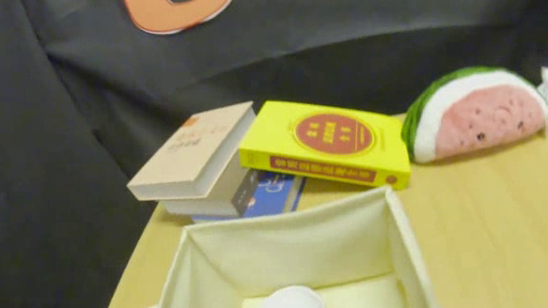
After a horizontal flip of the image, would the watermelon-slice plush sit on the left side of the tan book near (191,148)?
Answer:
yes
If this photo were flipped top to bottom, which half would the part of the open cream fabric storage box near (408,251) appear in, right or left?
Answer:
right
Does nudging the tan book near (191,148) on its left side, as the camera sees it, move it farther or closer, relative to the watermelon-slice plush?
Answer:
closer
